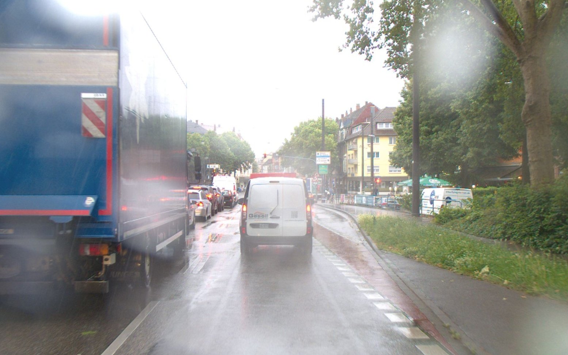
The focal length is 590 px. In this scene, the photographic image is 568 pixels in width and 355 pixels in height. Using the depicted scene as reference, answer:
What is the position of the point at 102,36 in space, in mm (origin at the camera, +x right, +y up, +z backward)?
(-2020, 1498, -6599)

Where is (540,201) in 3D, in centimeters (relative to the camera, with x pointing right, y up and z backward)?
(634, -56, -1456)

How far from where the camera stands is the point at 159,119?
6.72m

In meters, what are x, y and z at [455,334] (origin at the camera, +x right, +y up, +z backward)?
(1.74, -1.53, -5.97)

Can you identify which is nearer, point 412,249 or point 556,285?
point 556,285

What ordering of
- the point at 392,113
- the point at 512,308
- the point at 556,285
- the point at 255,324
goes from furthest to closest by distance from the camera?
the point at 392,113, the point at 255,324, the point at 556,285, the point at 512,308

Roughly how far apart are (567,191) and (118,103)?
10700mm

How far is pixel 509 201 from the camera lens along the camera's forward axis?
1638 centimetres

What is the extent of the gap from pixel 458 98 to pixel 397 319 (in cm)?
3624

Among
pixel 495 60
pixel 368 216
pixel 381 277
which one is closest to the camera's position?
pixel 381 277

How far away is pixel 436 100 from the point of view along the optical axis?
4851 centimetres

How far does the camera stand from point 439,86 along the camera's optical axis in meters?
46.3

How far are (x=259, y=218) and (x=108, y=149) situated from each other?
717 cm

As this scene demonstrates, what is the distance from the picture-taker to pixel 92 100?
655cm

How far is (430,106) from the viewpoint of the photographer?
48781mm

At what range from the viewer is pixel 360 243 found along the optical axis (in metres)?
16.9

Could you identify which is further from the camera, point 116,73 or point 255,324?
point 255,324

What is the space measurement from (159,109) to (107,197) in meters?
1.10

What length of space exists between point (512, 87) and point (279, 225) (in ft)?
38.1

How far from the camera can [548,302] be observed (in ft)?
25.1

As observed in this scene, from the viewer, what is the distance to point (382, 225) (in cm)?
1807

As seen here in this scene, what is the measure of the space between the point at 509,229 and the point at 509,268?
6915mm

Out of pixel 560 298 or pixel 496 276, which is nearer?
pixel 560 298
